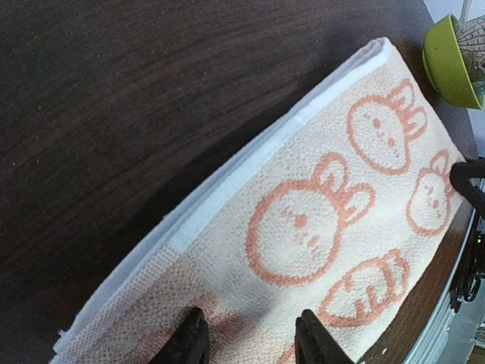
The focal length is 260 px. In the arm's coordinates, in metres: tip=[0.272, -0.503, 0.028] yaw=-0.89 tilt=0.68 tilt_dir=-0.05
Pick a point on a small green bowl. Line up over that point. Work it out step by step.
Small green bowl: pixel (445, 66)
Where the gripper would land: (247, 318)
Offset right in the image ≈ 0.204 m
Offset up in the image ≈ 0.181 m
Image right, in the arm's axes = (cos(yaw), sin(yaw)) = (cos(-0.89), sin(-0.89)) = (0.629, -0.777)
Image up, in the arm's axes = (-sin(yaw), cos(yaw)) = (0.777, 0.629)
Move = offset right × image right + offset up × image up = 0.204 × (0.629, -0.777) + 0.181 × (0.777, 0.629) = (0.269, -0.045) m
New position = tip + move = (0.272, -0.503) + (0.269, -0.045) = (0.541, -0.548) m
Length of the move = √(0.269² + (-0.045)²) = 0.273 m
Lined up before the move (within 0.02 m)? 0.273 ≥ 0.02, so no
